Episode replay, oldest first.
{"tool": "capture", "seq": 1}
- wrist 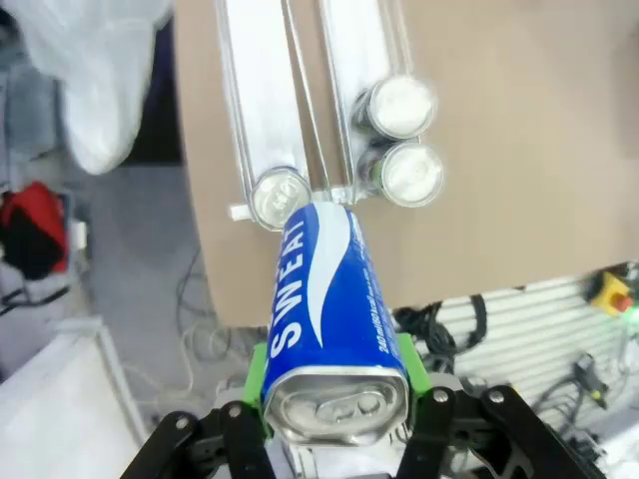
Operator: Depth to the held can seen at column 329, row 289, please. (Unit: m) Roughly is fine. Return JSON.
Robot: {"value_m": 0.13}
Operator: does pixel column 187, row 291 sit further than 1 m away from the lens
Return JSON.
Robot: {"value": true}
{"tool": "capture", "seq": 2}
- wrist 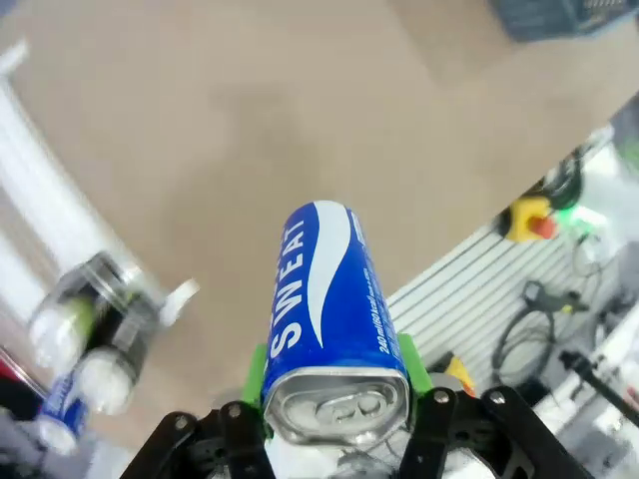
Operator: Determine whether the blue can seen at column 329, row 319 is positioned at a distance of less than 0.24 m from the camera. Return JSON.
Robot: {"value": true}
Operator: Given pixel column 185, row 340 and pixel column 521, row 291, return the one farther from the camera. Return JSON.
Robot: {"value": "pixel column 521, row 291"}
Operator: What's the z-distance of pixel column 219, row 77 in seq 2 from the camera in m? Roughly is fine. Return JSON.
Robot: {"value_m": 0.32}
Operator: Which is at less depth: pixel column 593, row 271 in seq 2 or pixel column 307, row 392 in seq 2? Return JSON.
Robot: {"value": "pixel column 307, row 392 in seq 2"}
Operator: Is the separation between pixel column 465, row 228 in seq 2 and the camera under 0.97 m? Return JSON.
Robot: {"value": true}
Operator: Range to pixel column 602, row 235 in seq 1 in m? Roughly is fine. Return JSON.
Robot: {"value_m": 0.48}
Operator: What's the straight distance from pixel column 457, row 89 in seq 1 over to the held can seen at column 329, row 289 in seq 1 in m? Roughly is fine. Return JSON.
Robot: {"value_m": 0.39}
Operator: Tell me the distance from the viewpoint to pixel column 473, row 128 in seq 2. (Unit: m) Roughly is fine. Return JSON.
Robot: {"value_m": 0.40}
